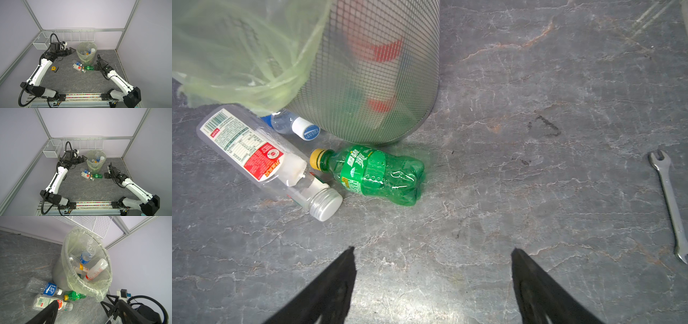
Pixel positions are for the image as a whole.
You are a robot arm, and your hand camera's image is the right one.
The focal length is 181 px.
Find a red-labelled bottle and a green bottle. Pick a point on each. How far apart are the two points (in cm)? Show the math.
Red-labelled bottle: pixel (264, 160), depth ≈ 23.7 cm
Green bottle: pixel (378, 173), depth ≈ 22.6 cm
Difference across the image ≈ 15.4 cm
Depth difference = 23.7 - 22.6 = 1.1 cm
Total distance = √(difference across the image² + depth difference²) = √(15.4² + 1.1²) = 15.4 cm
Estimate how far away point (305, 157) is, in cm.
28.7
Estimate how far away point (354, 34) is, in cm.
12.2
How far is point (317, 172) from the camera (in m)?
0.30
